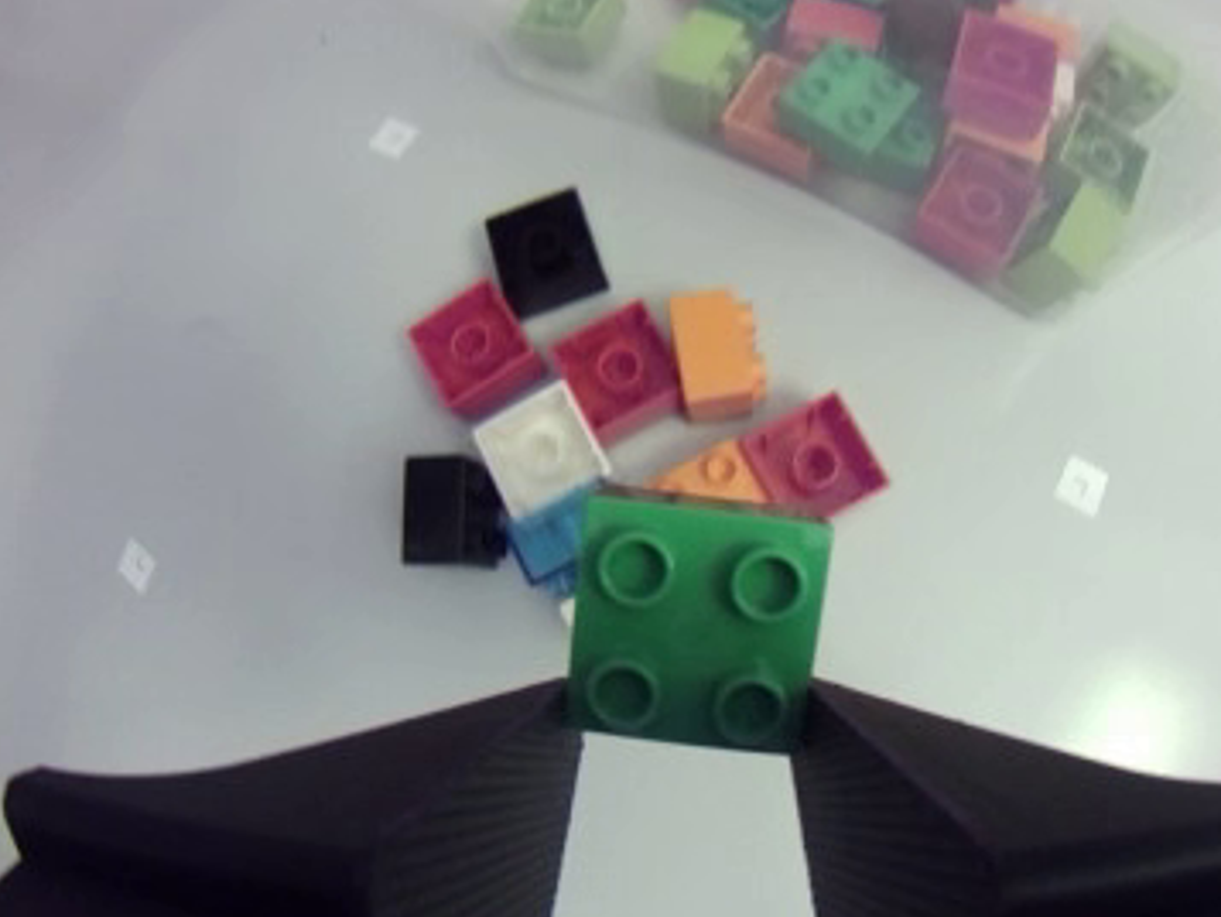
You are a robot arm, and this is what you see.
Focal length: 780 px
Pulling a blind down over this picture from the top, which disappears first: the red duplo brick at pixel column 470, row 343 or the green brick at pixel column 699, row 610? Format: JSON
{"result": "the red duplo brick"}
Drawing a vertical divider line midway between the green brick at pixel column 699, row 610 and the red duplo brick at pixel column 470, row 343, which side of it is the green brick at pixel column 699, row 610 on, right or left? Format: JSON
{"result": "right"}
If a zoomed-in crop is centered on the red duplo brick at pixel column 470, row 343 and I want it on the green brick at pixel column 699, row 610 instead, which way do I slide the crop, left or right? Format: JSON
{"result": "right"}
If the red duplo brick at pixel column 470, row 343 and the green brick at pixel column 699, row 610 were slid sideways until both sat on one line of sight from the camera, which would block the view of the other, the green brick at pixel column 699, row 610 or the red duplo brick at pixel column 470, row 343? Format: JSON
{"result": "the green brick"}
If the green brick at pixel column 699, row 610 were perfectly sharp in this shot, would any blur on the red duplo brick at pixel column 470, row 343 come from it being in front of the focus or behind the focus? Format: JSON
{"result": "behind the focus"}
